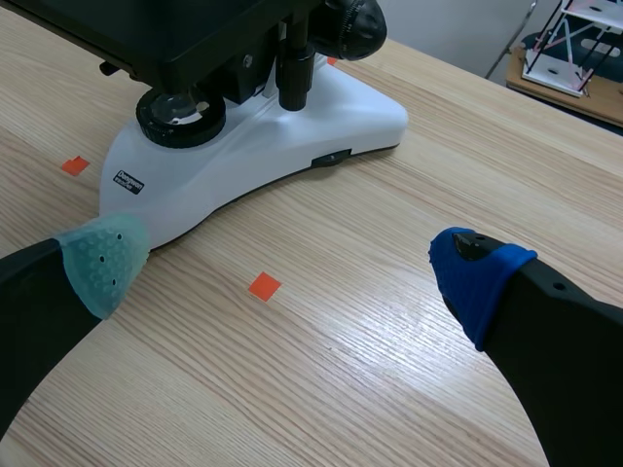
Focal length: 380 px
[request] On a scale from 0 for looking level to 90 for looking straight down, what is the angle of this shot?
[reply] 58°
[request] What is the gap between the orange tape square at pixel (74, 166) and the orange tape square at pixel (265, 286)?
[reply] 197mm
